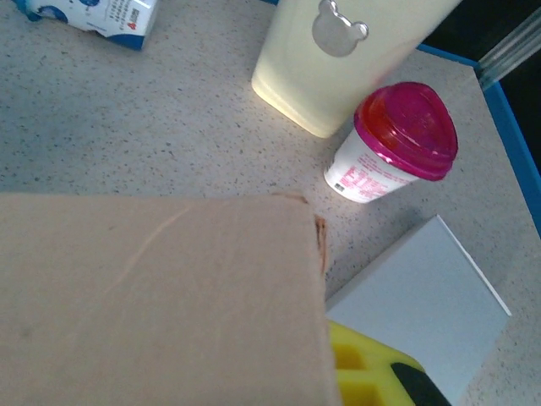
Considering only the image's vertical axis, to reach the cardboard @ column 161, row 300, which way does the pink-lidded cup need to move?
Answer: down
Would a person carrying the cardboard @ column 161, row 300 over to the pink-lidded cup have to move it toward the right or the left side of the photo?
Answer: right
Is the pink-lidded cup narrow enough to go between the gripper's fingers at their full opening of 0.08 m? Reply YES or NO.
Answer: NO.
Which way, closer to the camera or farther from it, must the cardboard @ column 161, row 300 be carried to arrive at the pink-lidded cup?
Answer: farther
